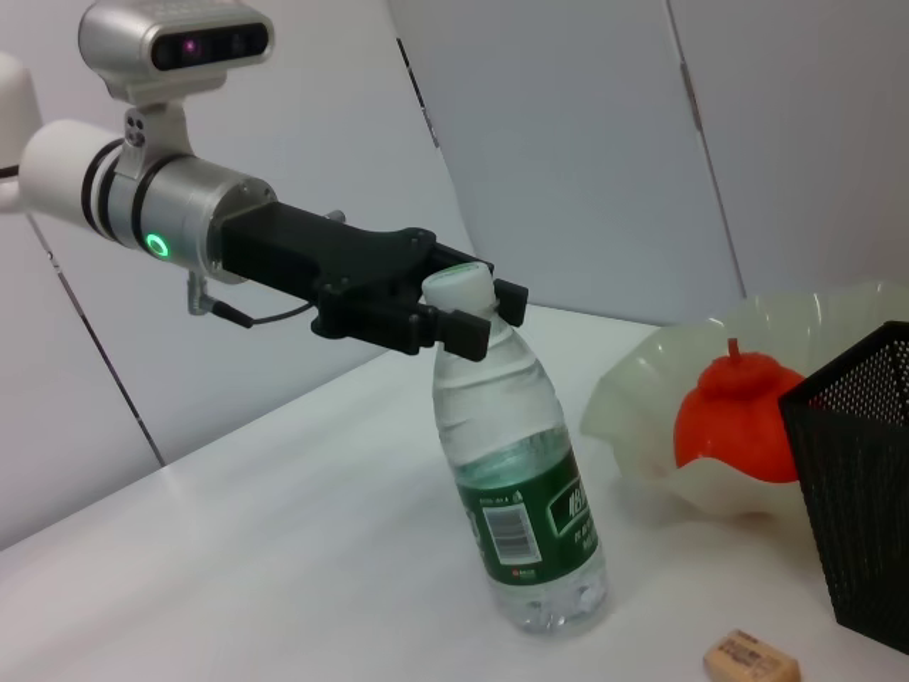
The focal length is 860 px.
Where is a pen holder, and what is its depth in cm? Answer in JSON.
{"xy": [859, 476], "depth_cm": 31.7}
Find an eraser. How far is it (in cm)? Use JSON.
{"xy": [753, 658], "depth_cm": 35.0}
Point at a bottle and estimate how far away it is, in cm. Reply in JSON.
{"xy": [514, 471], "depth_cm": 39.5}
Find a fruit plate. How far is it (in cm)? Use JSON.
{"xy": [632, 412], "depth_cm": 52.8}
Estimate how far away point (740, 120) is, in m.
0.568
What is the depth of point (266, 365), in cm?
91.6
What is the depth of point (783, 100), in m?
0.534
